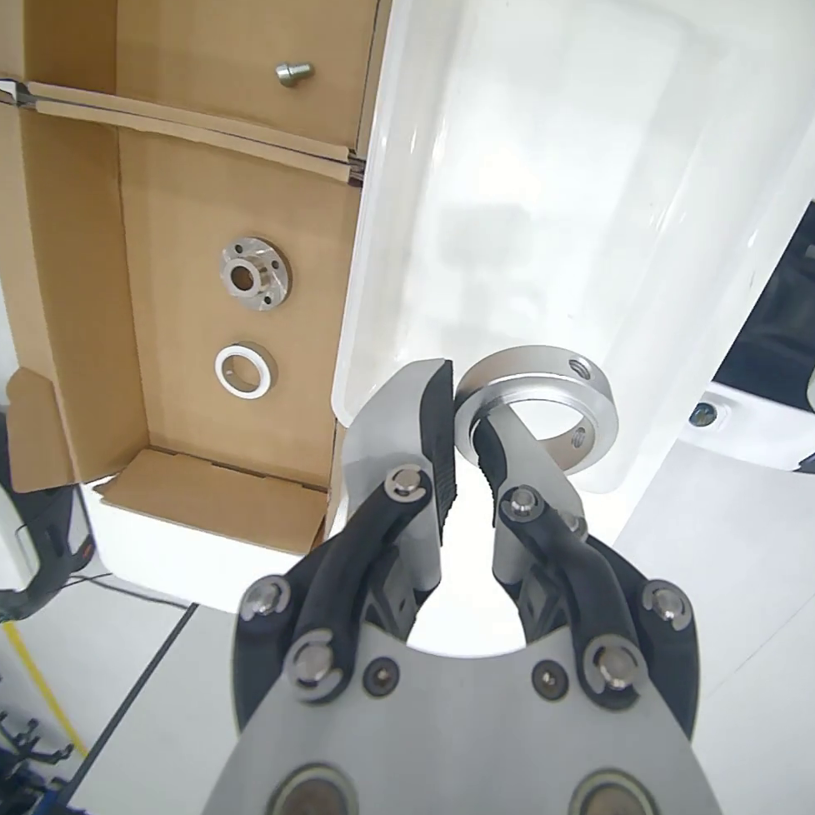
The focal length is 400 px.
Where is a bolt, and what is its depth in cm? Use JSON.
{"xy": [292, 75], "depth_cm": 24.6}
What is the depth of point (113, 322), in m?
0.325
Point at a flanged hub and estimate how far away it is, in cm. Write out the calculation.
Pixel: (256, 272)
Opposite edges: (225, 248), (286, 299)
Size in pixels = √((286 − 225)² + (299 − 248)²) = 80 px
Actual size ≈ 5.9 cm
Depth = focal length × actual size / size in pixels = 400 × 5.9 / 80 = 29.5 cm
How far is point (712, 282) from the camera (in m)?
0.293
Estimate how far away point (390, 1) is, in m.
0.229
